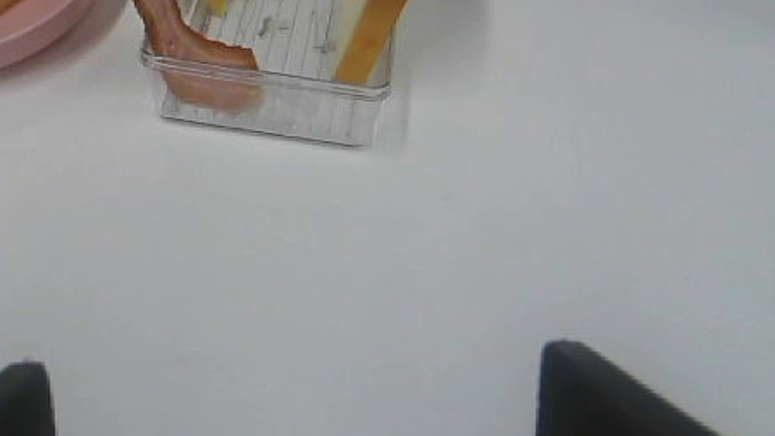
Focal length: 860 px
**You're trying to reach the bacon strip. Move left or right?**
left

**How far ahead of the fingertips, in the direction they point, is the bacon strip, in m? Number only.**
0.351

